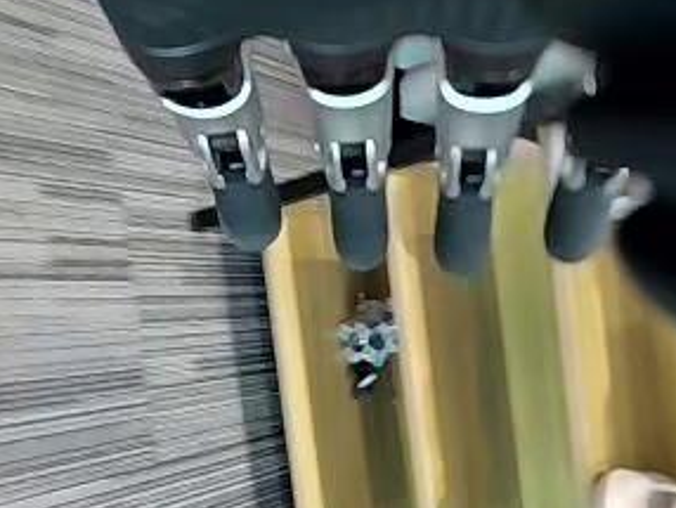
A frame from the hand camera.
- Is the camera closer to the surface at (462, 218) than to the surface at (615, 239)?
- No.
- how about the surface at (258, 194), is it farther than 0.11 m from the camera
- Yes.
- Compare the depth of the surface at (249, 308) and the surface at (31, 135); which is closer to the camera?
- The surface at (31, 135).
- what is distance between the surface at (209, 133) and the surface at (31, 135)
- 0.71 m.
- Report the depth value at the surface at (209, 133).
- 0.15 m.
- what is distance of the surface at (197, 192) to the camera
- 0.94 m.
